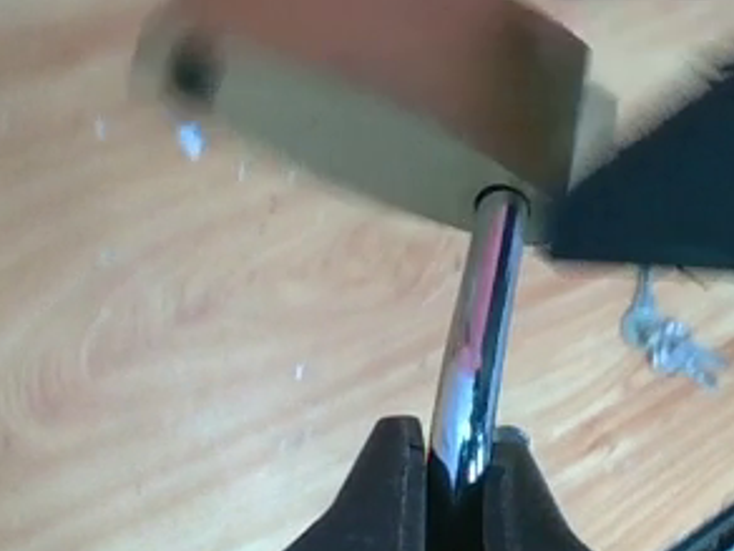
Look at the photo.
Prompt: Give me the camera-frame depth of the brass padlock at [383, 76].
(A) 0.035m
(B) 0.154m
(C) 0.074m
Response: B

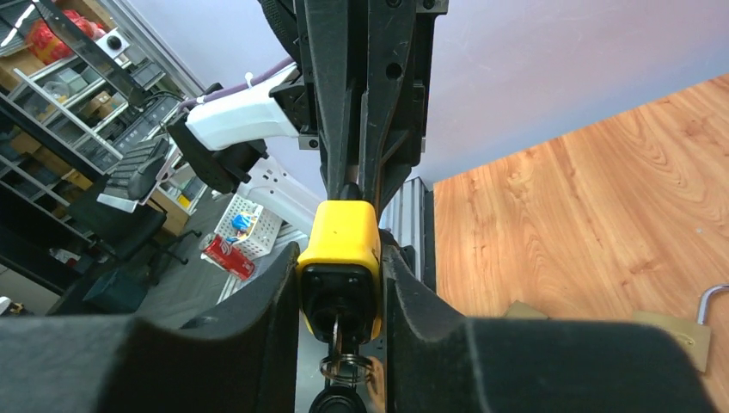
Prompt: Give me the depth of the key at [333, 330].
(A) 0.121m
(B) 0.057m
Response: A

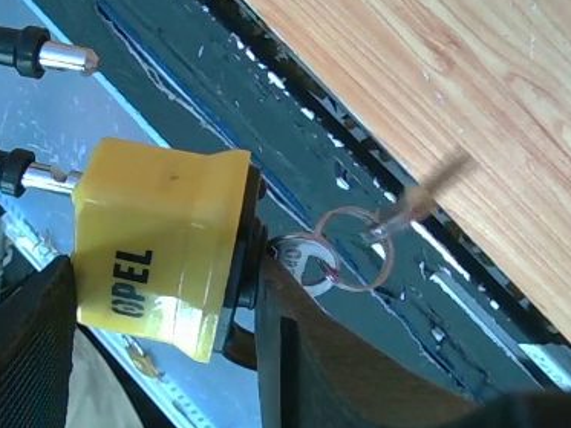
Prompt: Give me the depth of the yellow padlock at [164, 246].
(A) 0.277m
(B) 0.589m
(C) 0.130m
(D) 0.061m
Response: C

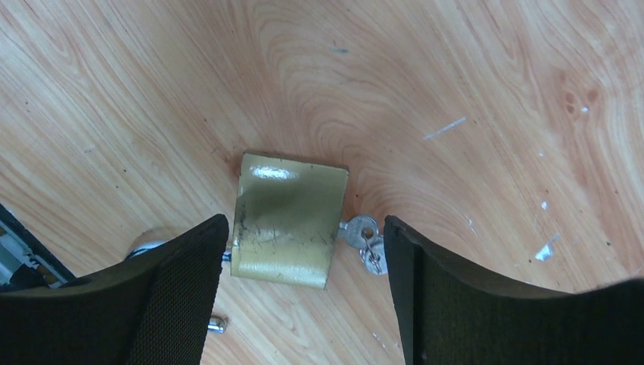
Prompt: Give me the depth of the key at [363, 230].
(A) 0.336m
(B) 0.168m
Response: B

